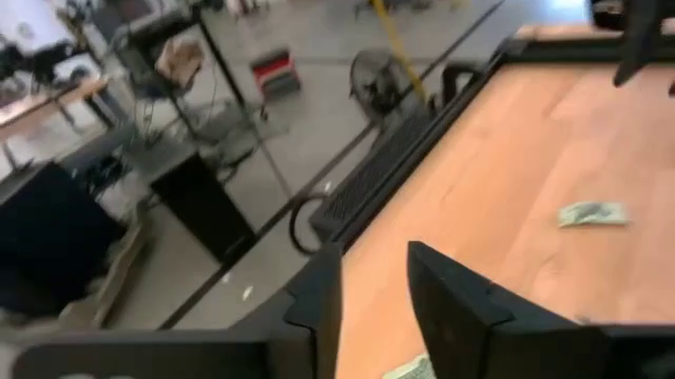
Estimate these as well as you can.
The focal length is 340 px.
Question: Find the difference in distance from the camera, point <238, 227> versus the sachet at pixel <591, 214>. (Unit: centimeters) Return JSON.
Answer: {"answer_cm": 138.4}

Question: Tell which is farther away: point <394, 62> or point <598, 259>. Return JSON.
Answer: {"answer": "point <394, 62>"}

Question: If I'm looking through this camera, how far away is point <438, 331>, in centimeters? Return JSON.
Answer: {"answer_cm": 8.0}

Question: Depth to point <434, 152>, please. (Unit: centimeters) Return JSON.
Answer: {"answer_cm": 50.0}

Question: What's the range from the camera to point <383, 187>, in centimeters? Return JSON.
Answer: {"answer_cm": 45.2}

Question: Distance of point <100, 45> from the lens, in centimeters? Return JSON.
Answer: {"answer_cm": 246.0}

